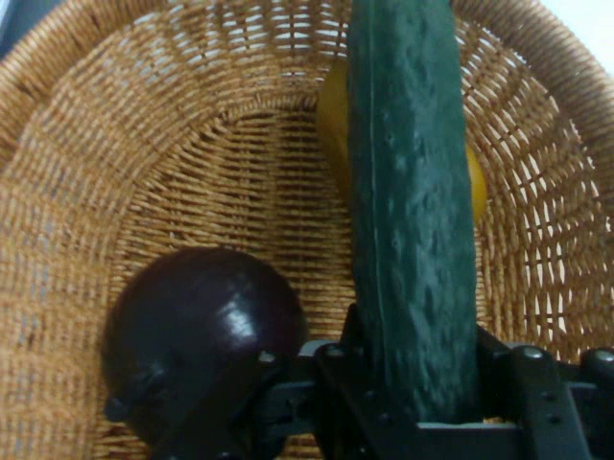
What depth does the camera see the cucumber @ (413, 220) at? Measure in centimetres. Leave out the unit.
13.9

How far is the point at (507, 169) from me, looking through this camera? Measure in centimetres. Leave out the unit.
26.3

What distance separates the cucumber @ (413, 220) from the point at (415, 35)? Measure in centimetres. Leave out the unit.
4.7

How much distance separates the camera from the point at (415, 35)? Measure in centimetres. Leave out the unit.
14.7

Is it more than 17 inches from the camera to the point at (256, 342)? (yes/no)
No.

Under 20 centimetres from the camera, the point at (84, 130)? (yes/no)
No.

